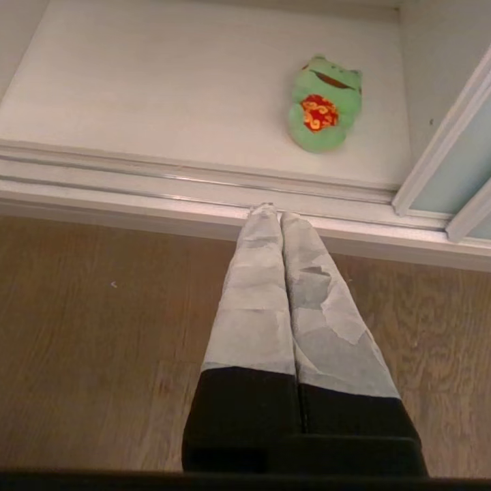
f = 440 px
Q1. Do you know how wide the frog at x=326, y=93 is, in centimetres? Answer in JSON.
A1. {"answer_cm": 11.8}

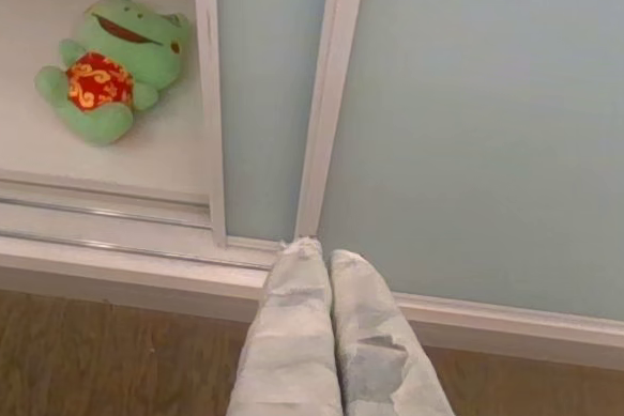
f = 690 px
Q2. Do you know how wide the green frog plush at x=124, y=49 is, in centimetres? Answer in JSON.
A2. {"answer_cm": 15.8}

